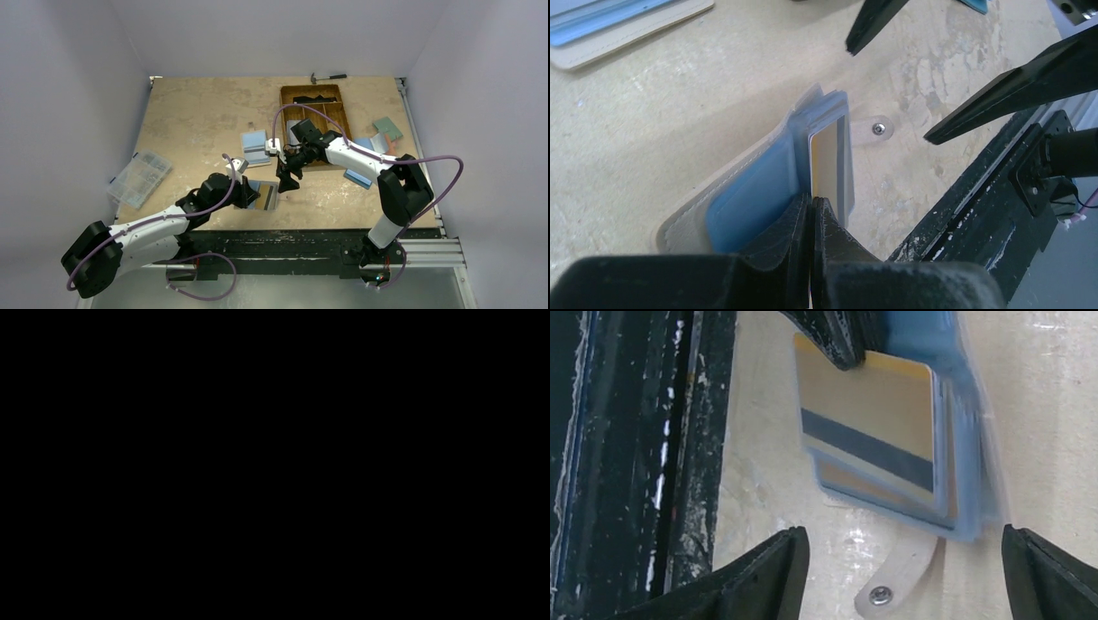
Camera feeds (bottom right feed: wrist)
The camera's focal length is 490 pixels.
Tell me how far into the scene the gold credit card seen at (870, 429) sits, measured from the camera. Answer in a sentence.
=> It's roughly 19 cm from the lens.
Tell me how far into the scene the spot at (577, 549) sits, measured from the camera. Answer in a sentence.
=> It's roughly 31 cm from the lens.
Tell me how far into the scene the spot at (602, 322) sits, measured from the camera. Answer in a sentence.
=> It's roughly 32 cm from the lens.
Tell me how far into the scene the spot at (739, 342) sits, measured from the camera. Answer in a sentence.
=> It's roughly 28 cm from the lens.
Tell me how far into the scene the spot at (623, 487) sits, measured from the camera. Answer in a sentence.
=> It's roughly 31 cm from the lens.
